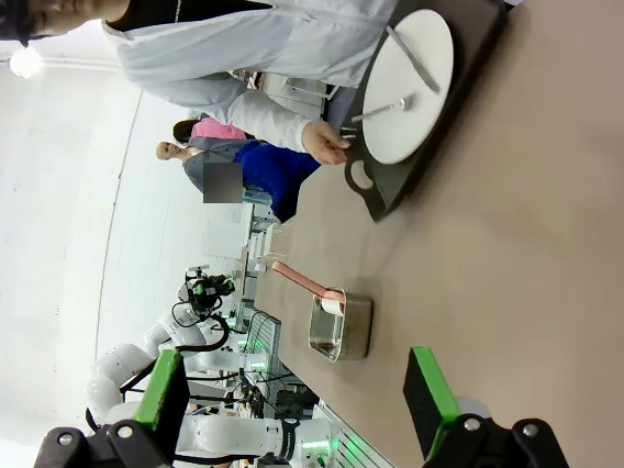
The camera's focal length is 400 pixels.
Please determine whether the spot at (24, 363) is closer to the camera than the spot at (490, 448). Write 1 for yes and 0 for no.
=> 0
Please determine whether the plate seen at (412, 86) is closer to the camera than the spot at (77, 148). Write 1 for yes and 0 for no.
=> 1
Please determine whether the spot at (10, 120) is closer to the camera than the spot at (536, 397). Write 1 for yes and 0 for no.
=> 0
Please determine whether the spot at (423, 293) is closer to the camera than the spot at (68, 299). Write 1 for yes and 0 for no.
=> 1
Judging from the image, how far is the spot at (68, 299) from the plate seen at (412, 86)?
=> The real-world distance between the spot at (68, 299) and the plate seen at (412, 86) is approximately 14.6 feet.
